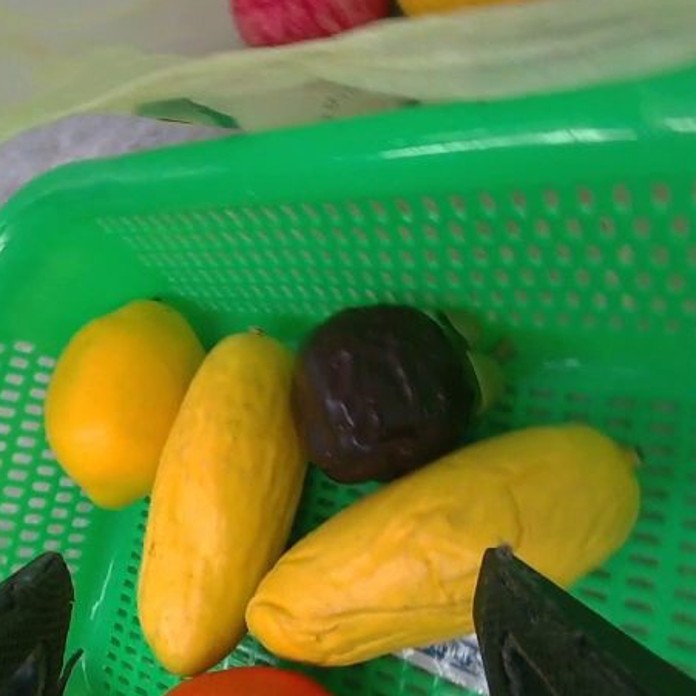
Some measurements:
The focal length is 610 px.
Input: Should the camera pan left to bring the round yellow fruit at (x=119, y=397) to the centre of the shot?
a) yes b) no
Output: a
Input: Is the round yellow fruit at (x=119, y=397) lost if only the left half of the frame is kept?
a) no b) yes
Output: a
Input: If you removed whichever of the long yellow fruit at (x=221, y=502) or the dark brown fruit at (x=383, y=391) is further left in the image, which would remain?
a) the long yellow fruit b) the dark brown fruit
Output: b
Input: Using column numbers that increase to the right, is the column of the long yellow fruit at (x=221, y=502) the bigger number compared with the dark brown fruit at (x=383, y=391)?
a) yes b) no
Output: b
